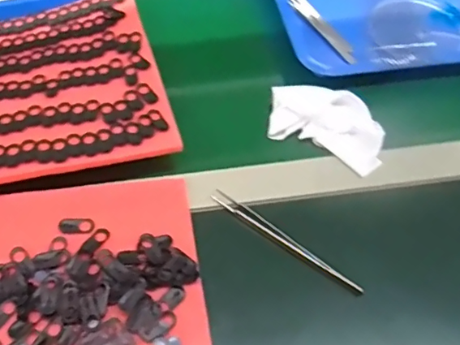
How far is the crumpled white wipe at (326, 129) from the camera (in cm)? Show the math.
Endpoints: (271, 93), (384, 141)
True size: about 12.5 cm
Apparent size = sqrt((384 - 271)^2 + (141 - 93)^2) = 123 px
Focal length: about 530 px
Distance from the camera = focal length * true size / apparent size = 530 * 12.5 / 123 = 53.9 cm
